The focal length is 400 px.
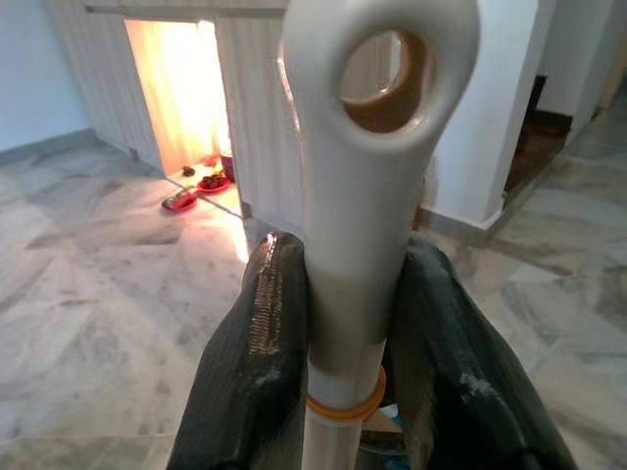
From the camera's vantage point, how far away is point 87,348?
3.706 ft

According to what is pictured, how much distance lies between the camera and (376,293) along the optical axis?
78mm

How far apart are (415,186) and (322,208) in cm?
1.8

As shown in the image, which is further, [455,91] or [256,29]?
[256,29]

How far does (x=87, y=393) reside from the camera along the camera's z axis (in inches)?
39.80

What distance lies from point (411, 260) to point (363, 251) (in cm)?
1.5

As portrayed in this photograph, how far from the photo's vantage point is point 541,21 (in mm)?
1077

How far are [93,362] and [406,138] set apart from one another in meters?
1.254

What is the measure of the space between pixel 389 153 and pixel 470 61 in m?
0.022

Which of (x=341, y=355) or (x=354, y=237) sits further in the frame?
(x=341, y=355)

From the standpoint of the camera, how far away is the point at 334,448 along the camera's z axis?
120 mm

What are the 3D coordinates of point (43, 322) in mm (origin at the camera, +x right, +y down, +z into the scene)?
(-834, 270, 1216)

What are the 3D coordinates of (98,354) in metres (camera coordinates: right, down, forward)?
(-0.608, 0.336, 1.108)

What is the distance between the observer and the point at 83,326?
1.199 m

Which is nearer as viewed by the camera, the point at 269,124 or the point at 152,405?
the point at 152,405

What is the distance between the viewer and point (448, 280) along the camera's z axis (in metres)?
0.077

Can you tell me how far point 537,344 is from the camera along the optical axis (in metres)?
1.085
